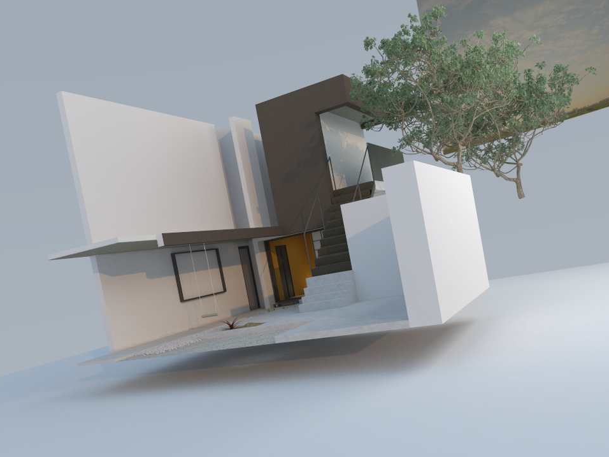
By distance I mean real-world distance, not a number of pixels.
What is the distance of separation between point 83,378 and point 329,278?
6.89 metres

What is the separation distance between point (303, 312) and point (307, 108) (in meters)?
5.96

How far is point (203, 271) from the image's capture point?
51.2 ft

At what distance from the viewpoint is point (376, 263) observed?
496 inches

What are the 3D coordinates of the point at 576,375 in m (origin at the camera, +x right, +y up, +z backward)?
(3.16, -1.69, -6.36)

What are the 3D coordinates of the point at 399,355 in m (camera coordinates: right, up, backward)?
(1.63, -2.17, -9.48)

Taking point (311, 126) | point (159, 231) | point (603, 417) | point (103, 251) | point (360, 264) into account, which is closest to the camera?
point (603, 417)

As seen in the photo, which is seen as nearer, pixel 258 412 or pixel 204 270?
pixel 258 412

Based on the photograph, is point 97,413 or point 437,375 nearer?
point 437,375

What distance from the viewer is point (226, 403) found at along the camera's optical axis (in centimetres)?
829

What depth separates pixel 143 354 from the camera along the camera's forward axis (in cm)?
1110

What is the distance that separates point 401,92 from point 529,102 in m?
6.83

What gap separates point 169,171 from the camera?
15.2m

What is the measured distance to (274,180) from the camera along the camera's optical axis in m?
16.2

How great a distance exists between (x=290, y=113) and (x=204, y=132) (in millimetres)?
2870

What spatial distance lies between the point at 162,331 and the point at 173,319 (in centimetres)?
52

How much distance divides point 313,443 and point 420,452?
4.15 feet

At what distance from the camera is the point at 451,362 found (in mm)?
8172

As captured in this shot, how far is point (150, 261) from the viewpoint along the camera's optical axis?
45.5 feet

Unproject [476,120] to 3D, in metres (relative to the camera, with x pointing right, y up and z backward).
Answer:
(5.76, 3.61, -19.31)

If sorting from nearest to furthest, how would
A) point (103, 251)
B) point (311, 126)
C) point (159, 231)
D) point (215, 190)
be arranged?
1. point (103, 251)
2. point (159, 231)
3. point (311, 126)
4. point (215, 190)

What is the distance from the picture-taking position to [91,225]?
41.0ft
